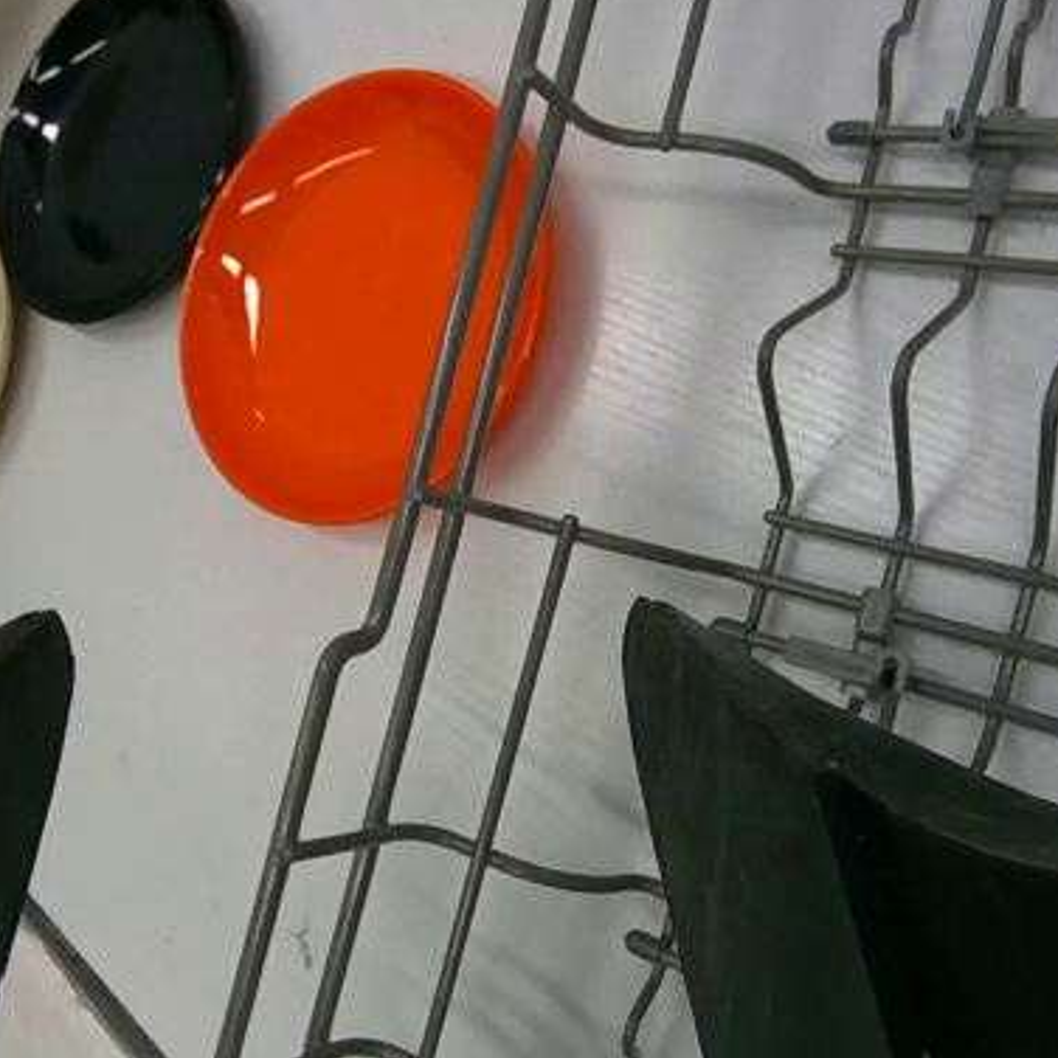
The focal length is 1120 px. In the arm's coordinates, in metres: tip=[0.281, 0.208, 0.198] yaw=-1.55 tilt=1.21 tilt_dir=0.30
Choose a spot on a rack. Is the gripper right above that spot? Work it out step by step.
Rack: pixel (989, 167)
Where the gripper would land: (769, 687)
Offset right in the image ≈ 0.067 m
Offset up in the image ≈ 0.118 m
Image right, in the arm's axes = (cos(yaw), sin(yaw)) = (cos(-1.55), sin(-1.55)) = (0.021, -1.000)
Image up, in the arm's axes = (-sin(yaw), cos(yaw)) = (1.000, 0.021)
Move = offset right × image right + offset up × image up = 0.067 × (0.021, -1.000) + 0.118 × (1.000, 0.021) = (0.119, -0.065) m
New position = tip + move = (0.281, 0.208) + (0.119, -0.065) = (0.400, 0.143) m
Length of the move = √(0.119² + (-0.065)²) = 0.136 m
Lined up (within 0.02 m)? 0.136 ≥ 0.02, so no
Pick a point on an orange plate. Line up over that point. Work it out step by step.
Orange plate: pixel (319, 285)
Where the gripper would land: (769, 687)
Offset right in the image ≈ -0.137 m
Offset up in the image ≈ 0.143 m
Image right, in the arm's axes = (cos(yaw), sin(yaw)) = (cos(-1.55), sin(-1.55)) = (0.021, -1.000)
Image up, in the arm's axes = (-sin(yaw), cos(yaw)) = (1.000, 0.021)
Move = offset right × image right + offset up × image up = -0.137 × (0.021, -1.000) + 0.143 × (1.000, 0.021) = (0.140, 0.140) m
New position = tip + move = (0.281, 0.208) + (0.140, 0.140) = (0.421, 0.348) m
Length of the move = √(0.140² + 0.140²) = 0.198 m
Lined up before moving (within 0.02 m)? 0.198 ≥ 0.02, so no
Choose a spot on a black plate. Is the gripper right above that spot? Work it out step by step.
Black plate: pixel (119, 144)
Where the gripper would land: (769, 687)
Offset right in the image ≈ -0.238 m
Offset up in the image ≈ 0.231 m
Image right, in the arm's axes = (cos(yaw), sin(yaw)) = (cos(-1.55), sin(-1.55)) = (0.021, -1.000)
Image up, in the arm's axes = (-sin(yaw), cos(yaw)) = (1.000, 0.021)
Move = offset right × image right + offset up × image up = -0.238 × (0.021, -1.000) + 0.231 × (1.000, 0.021) = (0.226, 0.243) m
New position = tip + move = (0.281, 0.208) + (0.226, 0.243) = (0.507, 0.451) m
Length of the move = √(0.226² + 0.243²) = 0.332 m
Lined up (within 0.02 m)? 0.332 ≥ 0.02, so no
